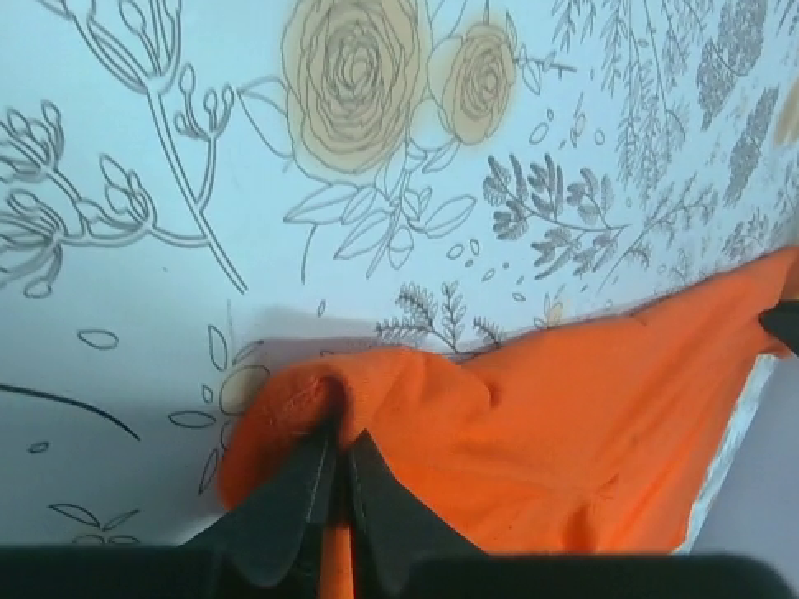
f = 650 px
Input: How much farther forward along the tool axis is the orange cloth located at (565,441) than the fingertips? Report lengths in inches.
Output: ~2.4 inches.
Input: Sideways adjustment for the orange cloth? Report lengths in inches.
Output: Right by 3.6 inches.
